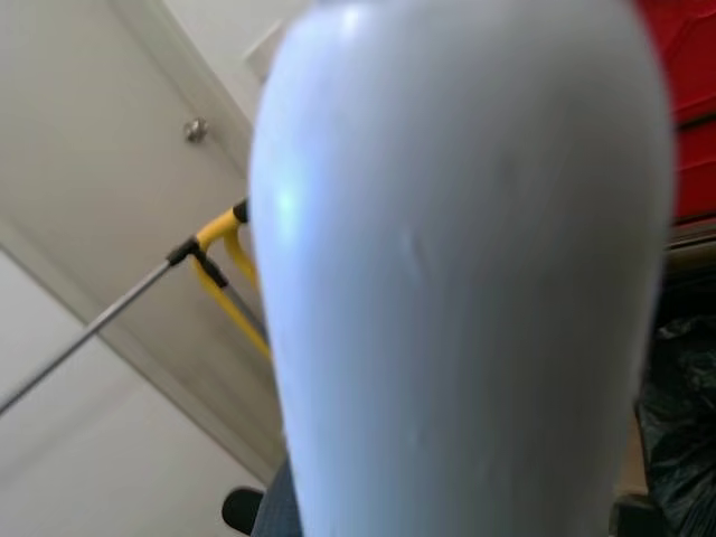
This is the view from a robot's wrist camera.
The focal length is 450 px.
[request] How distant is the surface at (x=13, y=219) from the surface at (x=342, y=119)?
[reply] A string stretched from the surface at (x=342, y=119) to the surface at (x=13, y=219) would measure 0.956 metres.
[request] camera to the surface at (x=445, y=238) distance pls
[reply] Seen from the camera, the surface at (x=445, y=238) lies at a depth of 0.059 metres.
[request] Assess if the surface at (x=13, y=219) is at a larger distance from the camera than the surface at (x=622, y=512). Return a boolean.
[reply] true
